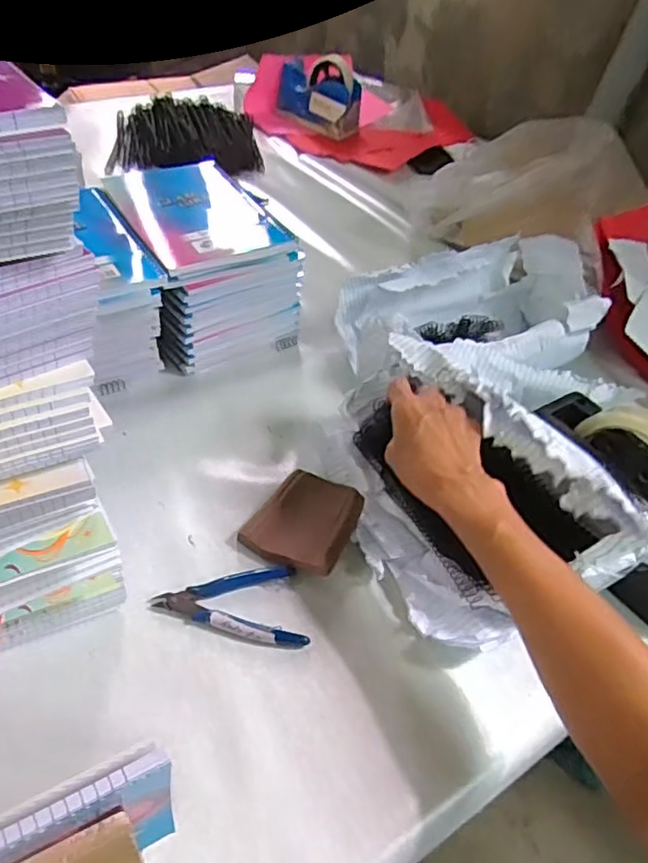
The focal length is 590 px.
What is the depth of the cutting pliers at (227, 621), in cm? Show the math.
Edges: (150, 605), (291, 574)
Real span across the view: about 11.7 cm
Apparent span = sqrt((291 - 150)^2 + (605 - 574)^2) = 144 px
Depth = focal length * real span / apparent span = 590 * 11.7 / 144 = 47.9 cm
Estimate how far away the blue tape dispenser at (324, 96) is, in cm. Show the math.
Edges: (276, 96), (361, 96)
Real span across the view: about 15.8 cm
Apparent span = 361 - 276 = 85 px
Depth = focal length * real span / apparent span = 590 * 15.8 / 85 = 109.7 cm
